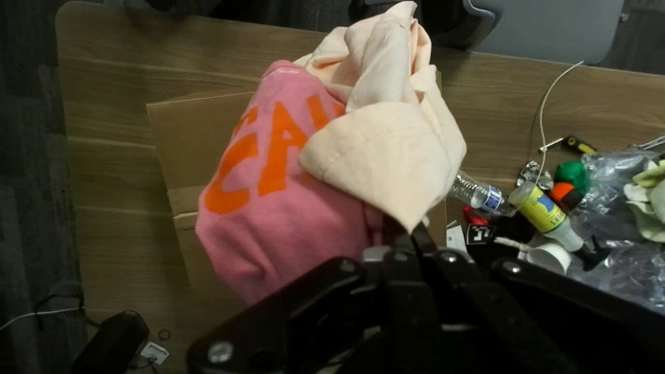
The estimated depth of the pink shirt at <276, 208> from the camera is 16 cm.
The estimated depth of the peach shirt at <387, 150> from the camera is 15 cm.
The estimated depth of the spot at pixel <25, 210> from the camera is 159 cm.
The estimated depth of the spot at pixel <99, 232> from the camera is 92 cm.
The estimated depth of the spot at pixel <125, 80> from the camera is 82 cm.
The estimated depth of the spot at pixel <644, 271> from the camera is 88 cm.
